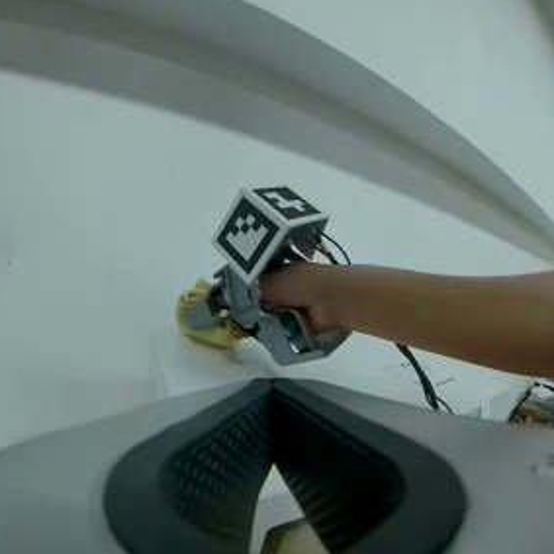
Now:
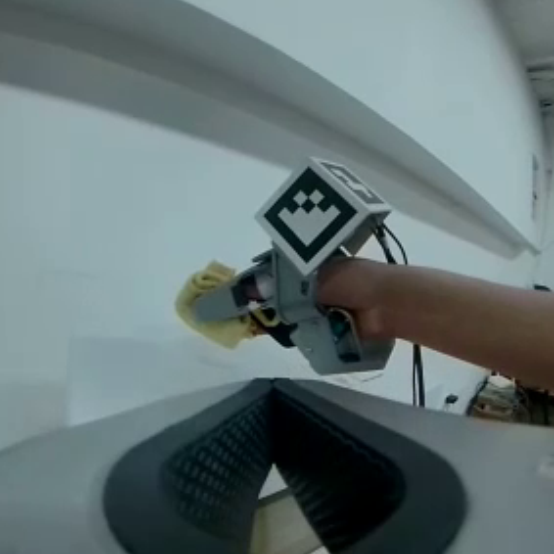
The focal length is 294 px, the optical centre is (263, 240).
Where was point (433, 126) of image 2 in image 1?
[488, 129]
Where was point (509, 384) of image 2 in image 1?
[550, 395]
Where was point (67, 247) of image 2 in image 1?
[137, 248]
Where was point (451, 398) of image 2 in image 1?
[493, 407]
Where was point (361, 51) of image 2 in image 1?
[420, 55]
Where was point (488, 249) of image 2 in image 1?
[536, 255]
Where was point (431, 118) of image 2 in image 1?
[486, 121]
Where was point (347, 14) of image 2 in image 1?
[405, 18]
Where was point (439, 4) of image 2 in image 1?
[487, 5]
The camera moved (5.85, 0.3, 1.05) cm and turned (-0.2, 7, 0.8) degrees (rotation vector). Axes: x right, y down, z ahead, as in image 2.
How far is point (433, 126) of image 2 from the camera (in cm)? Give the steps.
In image 1: (488, 129)
Lens distortion: too large to triangulate
Depth by eye ~ 81.1 cm
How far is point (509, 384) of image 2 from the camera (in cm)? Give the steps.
In image 1: (550, 395)
Lens distortion: too large to triangulate
Depth by eye ~ 173.0 cm
